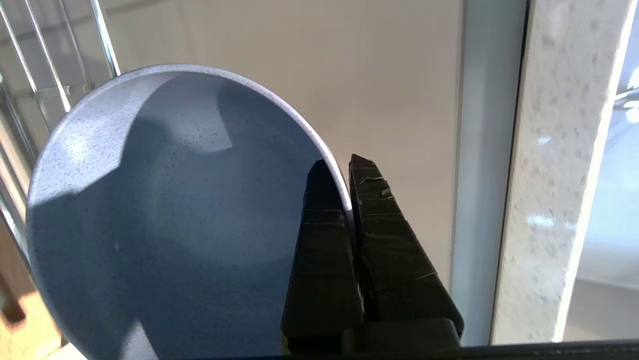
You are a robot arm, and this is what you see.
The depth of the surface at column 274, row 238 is 148 mm.
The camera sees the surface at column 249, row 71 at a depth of 295 mm.
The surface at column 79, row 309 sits 121 mm from the camera.
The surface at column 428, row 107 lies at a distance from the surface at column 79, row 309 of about 229 mm.
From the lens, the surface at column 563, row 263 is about 208 mm away.
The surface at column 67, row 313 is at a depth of 117 mm.
